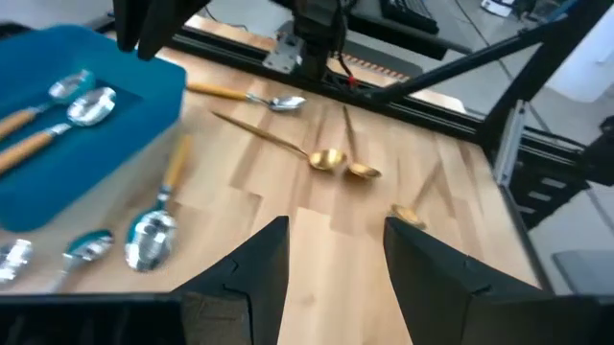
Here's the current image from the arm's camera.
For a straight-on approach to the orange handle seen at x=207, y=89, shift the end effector 6.8 in to the left and 0.6 in up.
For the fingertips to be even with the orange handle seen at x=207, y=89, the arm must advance 16.2 in.
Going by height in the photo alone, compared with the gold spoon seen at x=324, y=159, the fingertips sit lower.
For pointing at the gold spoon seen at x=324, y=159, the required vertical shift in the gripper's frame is down.
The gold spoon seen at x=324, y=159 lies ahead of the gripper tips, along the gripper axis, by 12.1 in.
